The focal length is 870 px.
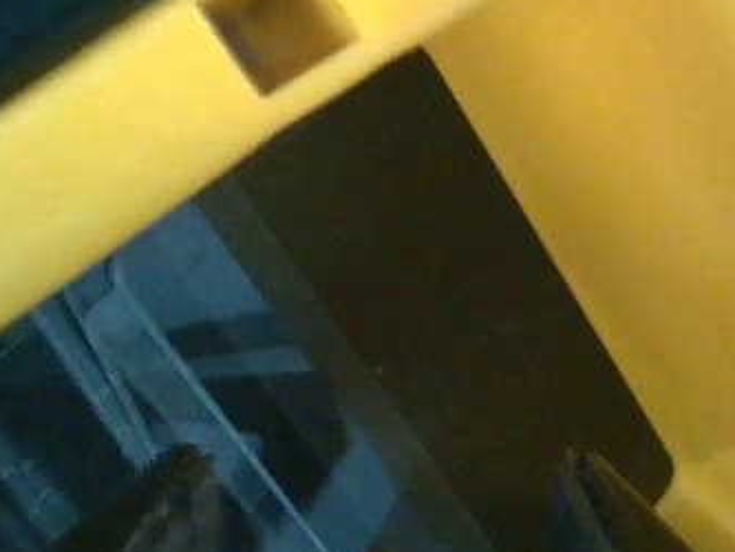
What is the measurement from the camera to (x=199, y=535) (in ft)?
0.30

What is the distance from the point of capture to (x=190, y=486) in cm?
8.7

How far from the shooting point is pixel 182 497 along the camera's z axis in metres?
0.08

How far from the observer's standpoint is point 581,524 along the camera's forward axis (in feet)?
0.27

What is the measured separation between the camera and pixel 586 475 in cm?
8.6

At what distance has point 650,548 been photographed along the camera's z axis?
0.07 metres
